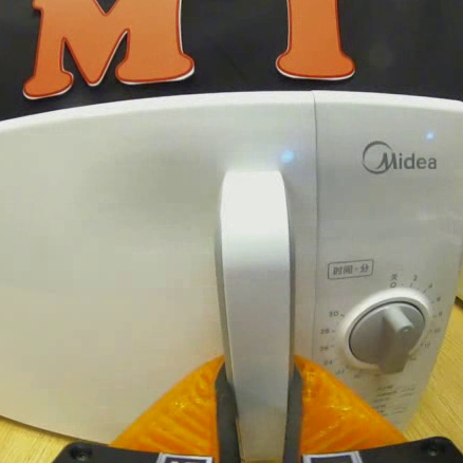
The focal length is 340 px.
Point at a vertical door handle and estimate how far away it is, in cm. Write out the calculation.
Pixel: (254, 275)
Opposite edges: (221, 315), (291, 312)
Apparent span = sqrt((291 - 221)^2 + (315 - 312)^2) = 70 px
Real span ≈ 2.1 cm
Depth = focal length * real span / apparent span = 340 * 2.1 / 70 = 10.2 cm
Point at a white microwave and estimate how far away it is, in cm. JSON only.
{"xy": [70, 253], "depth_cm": 12.5}
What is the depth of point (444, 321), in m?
0.140
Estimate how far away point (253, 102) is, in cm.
11.3
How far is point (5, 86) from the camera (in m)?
0.555
